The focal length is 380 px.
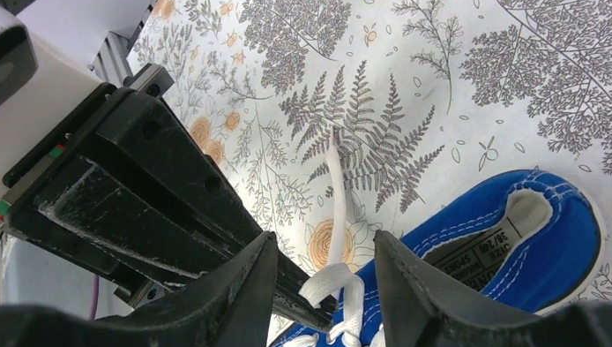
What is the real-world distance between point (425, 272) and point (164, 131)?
10.3 centimetres

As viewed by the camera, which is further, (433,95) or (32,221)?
(433,95)

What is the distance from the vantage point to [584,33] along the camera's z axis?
0.640 ft

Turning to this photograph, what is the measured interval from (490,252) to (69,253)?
186mm

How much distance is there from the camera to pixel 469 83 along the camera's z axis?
0.23 metres

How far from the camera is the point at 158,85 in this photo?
15.8 centimetres

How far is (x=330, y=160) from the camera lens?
28.6 centimetres

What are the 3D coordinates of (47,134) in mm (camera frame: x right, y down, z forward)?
(-90, -13, 138)

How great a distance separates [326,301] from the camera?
172mm

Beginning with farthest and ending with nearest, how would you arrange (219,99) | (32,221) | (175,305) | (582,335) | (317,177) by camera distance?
(219,99)
(317,177)
(32,221)
(175,305)
(582,335)

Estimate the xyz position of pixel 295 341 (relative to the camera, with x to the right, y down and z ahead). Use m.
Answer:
(-0.006, 0.099, 0.222)

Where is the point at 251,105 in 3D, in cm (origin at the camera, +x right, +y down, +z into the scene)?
(-5.1, -6.4, 36.7)

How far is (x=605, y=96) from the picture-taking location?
0.600 feet

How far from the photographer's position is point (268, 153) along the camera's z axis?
1.111ft

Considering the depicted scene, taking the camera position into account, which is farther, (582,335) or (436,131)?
(436,131)

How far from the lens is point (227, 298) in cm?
8.4

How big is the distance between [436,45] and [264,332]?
0.696ft

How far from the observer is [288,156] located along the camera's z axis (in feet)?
1.05

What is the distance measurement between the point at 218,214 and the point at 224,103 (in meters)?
0.26

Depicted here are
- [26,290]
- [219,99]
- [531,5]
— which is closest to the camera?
[531,5]

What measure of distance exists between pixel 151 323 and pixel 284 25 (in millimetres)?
338

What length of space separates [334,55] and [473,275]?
0.658 feet

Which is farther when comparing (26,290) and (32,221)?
(26,290)
